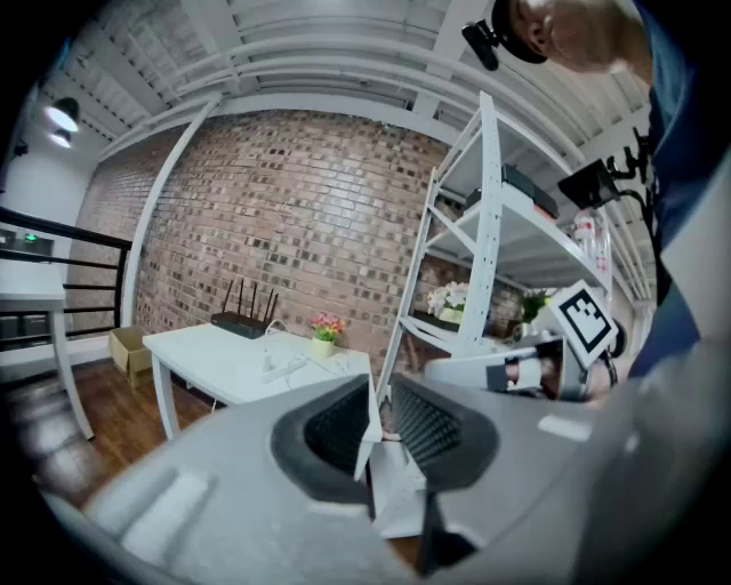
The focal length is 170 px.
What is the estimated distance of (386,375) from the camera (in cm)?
86.6

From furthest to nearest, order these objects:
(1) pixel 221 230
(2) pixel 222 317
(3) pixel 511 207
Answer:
(1) pixel 221 230
(2) pixel 222 317
(3) pixel 511 207

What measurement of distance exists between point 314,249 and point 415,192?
27.69 inches

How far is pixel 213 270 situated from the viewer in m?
0.865

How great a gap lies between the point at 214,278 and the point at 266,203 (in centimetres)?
57.3

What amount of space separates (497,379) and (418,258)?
2.747ft

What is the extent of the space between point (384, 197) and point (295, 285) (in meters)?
0.730

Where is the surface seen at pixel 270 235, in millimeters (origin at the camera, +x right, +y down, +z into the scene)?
(-580, -317, 900)

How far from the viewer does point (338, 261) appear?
928 mm

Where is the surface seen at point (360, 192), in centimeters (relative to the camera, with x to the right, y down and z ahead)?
(-5.3, -58.2, 94.2)

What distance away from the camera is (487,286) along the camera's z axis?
13.40 inches

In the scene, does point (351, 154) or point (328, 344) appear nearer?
point (328, 344)

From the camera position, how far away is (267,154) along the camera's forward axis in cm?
89.7

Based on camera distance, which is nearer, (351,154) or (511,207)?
(511,207)

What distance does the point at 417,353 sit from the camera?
941mm

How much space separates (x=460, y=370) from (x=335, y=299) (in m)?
0.836

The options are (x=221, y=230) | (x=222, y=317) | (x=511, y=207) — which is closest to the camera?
(x=511, y=207)

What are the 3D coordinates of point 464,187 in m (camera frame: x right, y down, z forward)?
(0.558, -0.601, 0.848)

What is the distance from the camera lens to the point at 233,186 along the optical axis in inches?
34.60

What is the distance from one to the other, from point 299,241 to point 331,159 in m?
0.583

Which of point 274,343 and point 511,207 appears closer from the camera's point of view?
point 511,207

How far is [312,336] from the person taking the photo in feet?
2.983

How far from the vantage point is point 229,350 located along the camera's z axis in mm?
496
